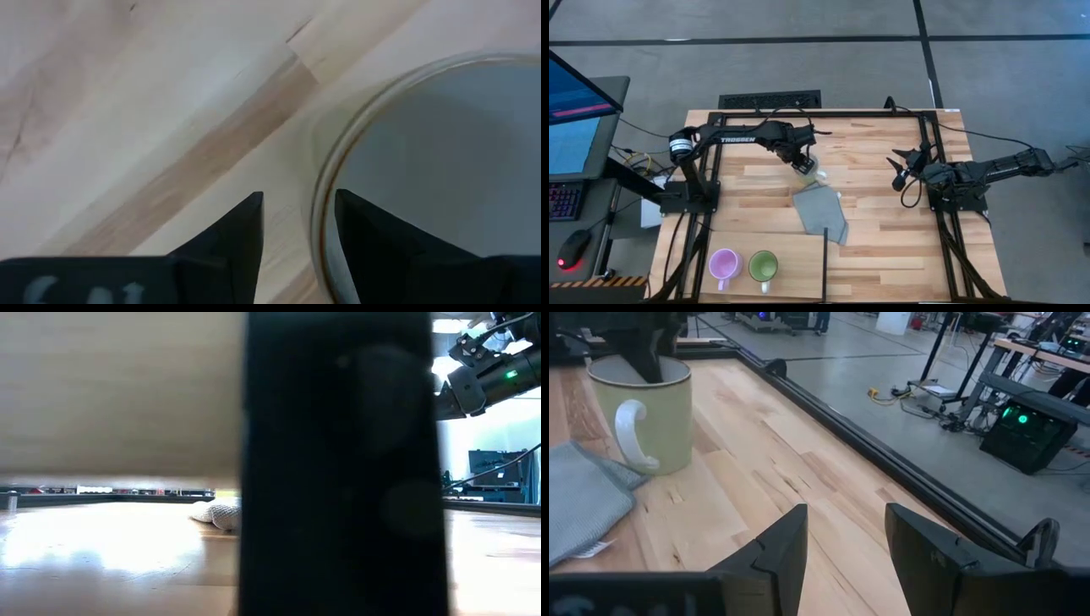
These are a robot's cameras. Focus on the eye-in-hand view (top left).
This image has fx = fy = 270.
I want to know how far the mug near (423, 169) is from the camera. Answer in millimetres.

185 mm

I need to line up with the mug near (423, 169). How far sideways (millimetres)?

91 mm to the right

